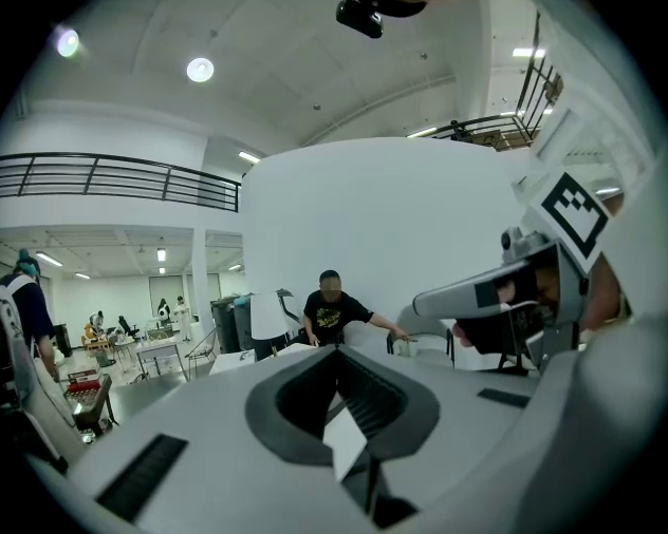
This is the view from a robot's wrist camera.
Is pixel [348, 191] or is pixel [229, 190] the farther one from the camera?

Pixel [229, 190].

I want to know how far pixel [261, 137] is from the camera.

3.66m.

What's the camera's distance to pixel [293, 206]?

2.15m.

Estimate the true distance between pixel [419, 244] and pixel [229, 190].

3.92m.

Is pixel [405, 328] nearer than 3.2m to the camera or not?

Yes.

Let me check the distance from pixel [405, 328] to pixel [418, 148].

1.73m.

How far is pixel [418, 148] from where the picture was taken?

1.24m.

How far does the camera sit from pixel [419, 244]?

1.32m.

